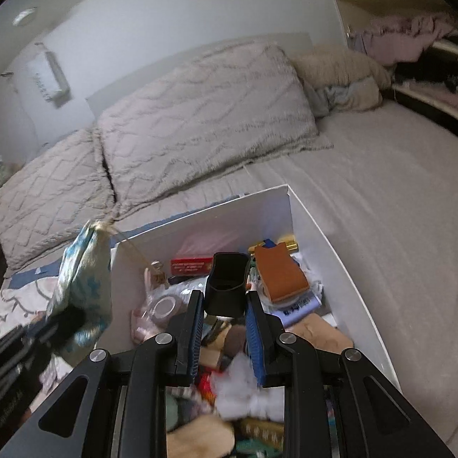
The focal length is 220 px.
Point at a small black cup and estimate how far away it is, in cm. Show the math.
Position in the image: (226, 285)
Opposite edges: (223, 316), (229, 252)
Apparent size = √((229 - 223)² + (316 - 252)²) = 64 px
Physical size ≈ 3.6 cm
Distance = focal length · physical size / apparent size = 220 · 3.6 / 64 = 12.4 cm
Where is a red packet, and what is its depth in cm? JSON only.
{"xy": [191, 265], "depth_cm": 28.0}
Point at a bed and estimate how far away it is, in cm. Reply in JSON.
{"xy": [399, 210], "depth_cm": 31.1}
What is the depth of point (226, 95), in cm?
51.4
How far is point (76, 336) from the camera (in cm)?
11.4
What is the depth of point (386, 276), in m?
0.252
